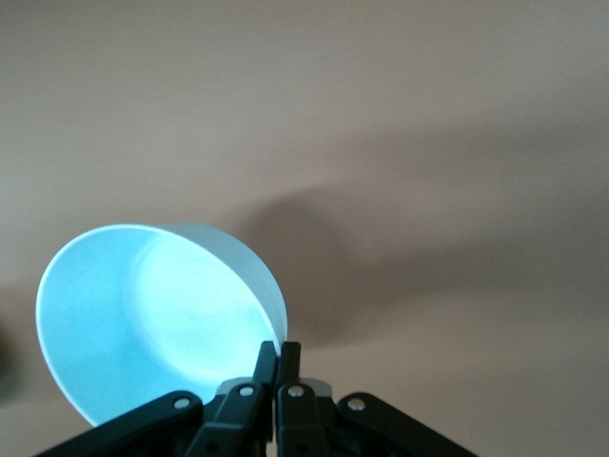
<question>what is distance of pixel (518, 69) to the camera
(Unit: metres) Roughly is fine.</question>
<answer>roughly 0.22 metres</answer>
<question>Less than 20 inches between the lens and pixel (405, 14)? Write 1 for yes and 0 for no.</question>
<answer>1</answer>
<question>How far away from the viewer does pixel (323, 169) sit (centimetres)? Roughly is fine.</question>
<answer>roughly 25 centimetres</answer>
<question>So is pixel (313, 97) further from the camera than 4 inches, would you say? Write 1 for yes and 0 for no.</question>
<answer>1</answer>
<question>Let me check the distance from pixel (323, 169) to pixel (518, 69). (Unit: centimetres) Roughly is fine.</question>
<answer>roughly 13 centimetres</answer>
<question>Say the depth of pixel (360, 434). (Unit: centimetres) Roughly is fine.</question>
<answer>roughly 10 centimetres</answer>
